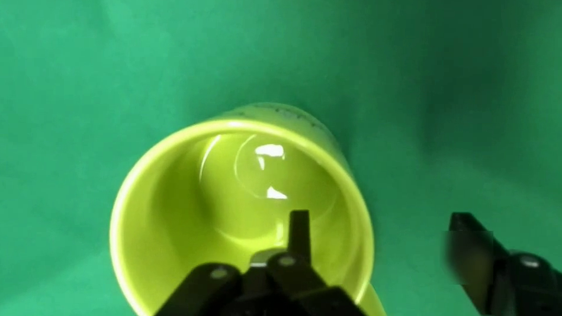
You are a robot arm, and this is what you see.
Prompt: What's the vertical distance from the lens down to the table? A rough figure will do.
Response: It's 221 mm up.

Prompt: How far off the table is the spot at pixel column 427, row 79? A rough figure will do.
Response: Its height is 0 mm.

